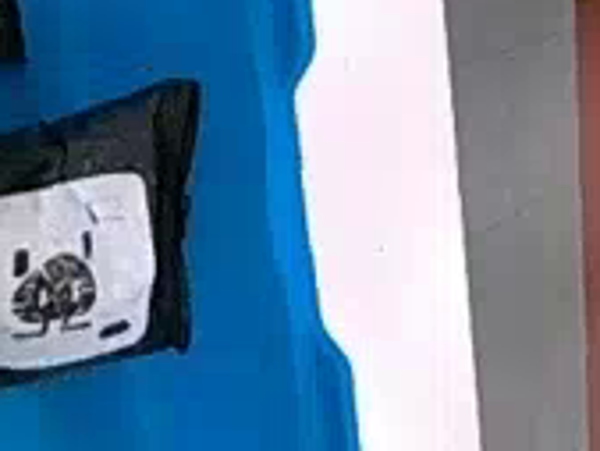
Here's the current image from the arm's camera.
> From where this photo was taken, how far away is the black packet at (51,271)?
19.1 centimetres
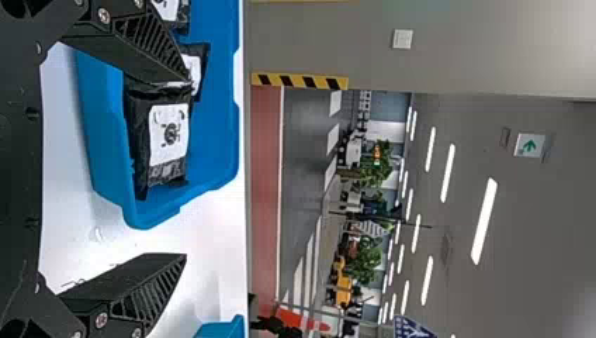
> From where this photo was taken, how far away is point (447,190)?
641.3 centimetres
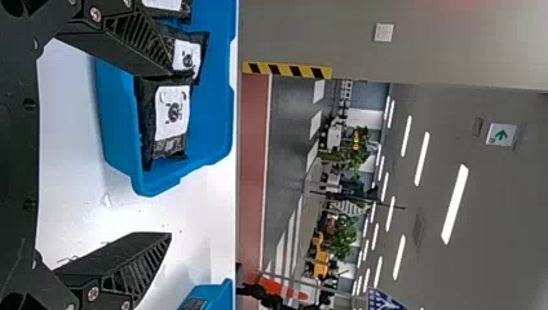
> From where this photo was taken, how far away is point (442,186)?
487.8 centimetres
